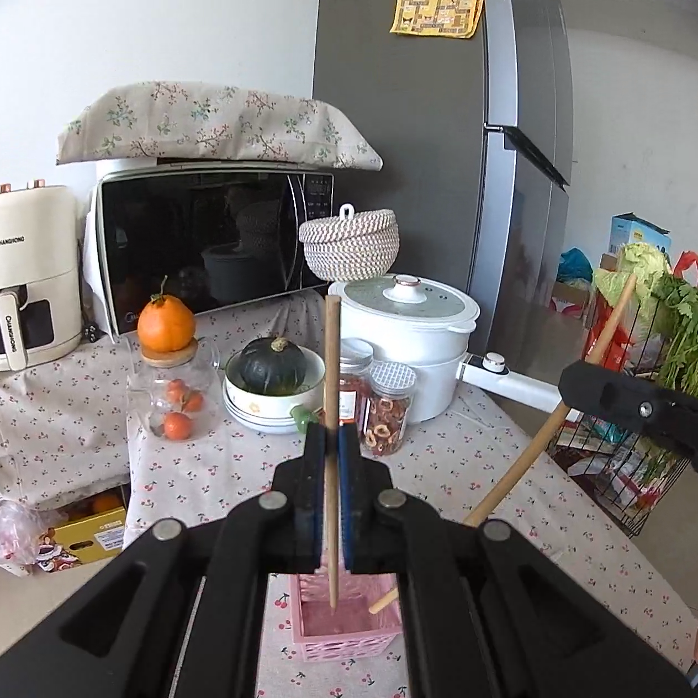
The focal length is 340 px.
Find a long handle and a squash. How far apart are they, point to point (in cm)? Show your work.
Long handle: at (516, 472), depth ≈ 12.4 cm
Squash: at (273, 365), depth ≈ 46.9 cm
Difference across the image ≈ 16.2 cm
Depth difference = 46.9 − 12.4 = 34.5 cm
Distance = √(difference across the image² + depth difference²) = √(16.2² + 34.5²) = 38.1 cm
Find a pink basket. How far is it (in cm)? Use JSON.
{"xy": [359, 636], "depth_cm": 15.7}
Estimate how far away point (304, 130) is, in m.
0.523
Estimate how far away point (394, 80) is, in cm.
62.1
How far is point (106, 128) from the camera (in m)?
0.296
